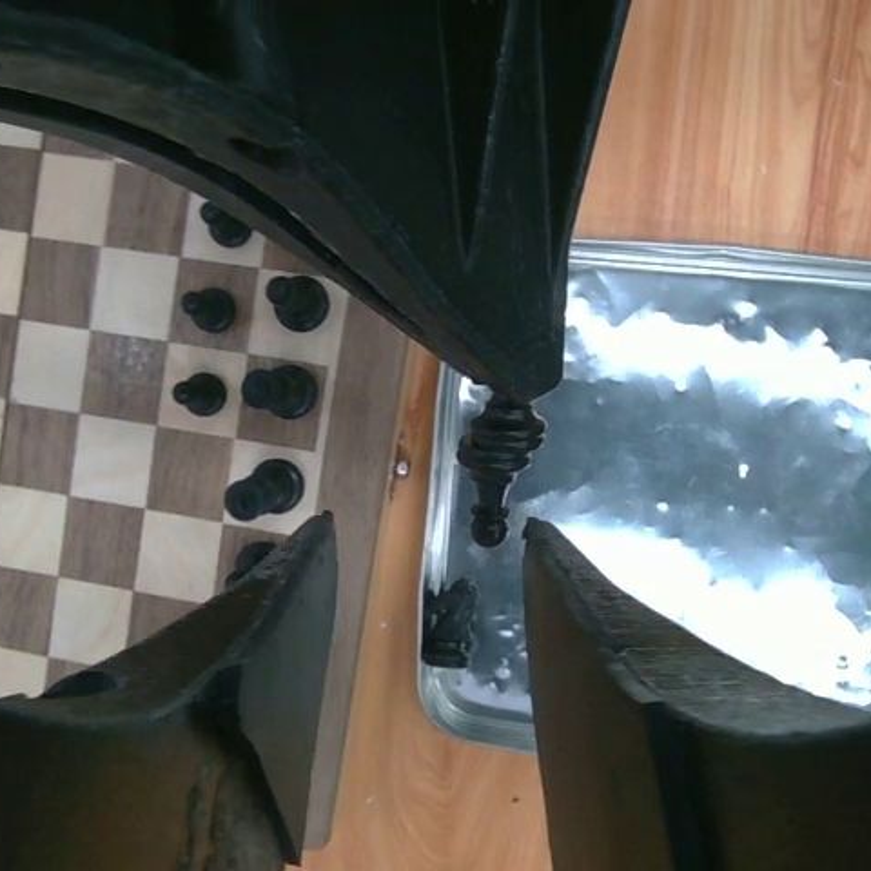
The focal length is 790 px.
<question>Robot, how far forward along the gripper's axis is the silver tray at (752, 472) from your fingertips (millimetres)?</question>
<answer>89mm</answer>
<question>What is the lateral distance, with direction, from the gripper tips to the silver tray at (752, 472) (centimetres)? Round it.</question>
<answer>Right: 11cm</answer>
